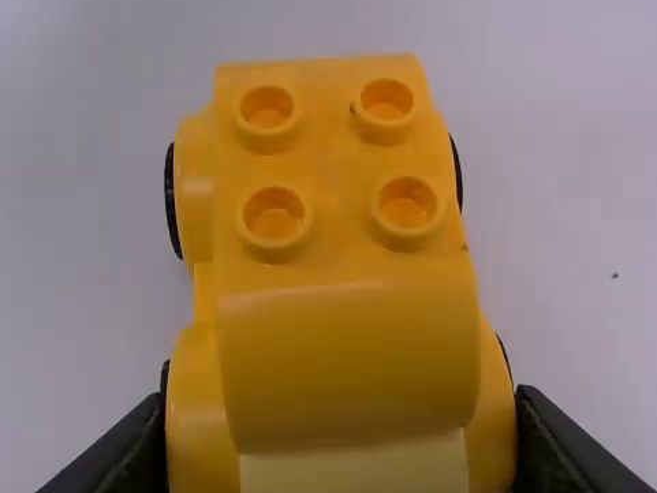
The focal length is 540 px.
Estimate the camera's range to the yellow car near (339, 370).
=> 0.074 m.
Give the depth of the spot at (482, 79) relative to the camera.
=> 0.151 m.
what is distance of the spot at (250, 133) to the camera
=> 0.080 m.
